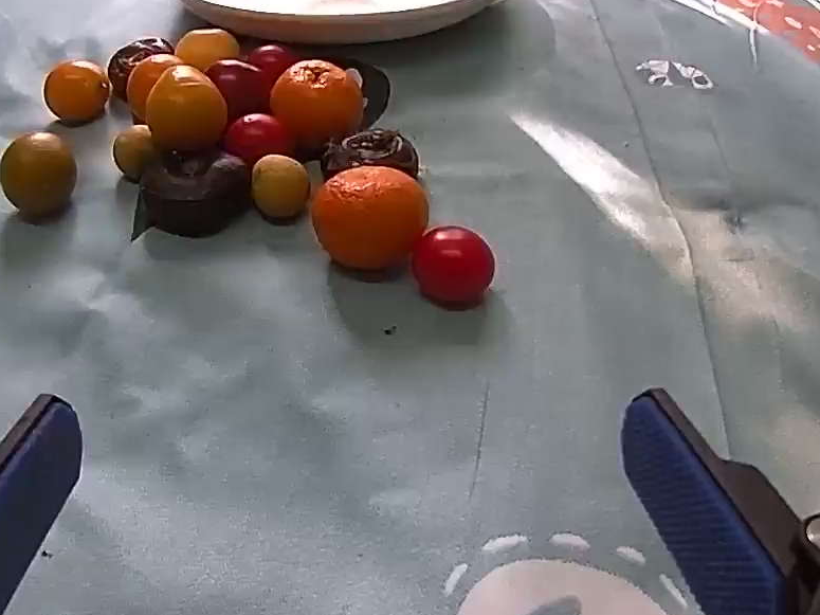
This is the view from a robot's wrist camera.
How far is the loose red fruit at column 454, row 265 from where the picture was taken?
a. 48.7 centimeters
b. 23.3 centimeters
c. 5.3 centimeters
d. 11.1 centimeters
b
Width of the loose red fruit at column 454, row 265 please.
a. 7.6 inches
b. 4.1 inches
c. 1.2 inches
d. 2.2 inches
c
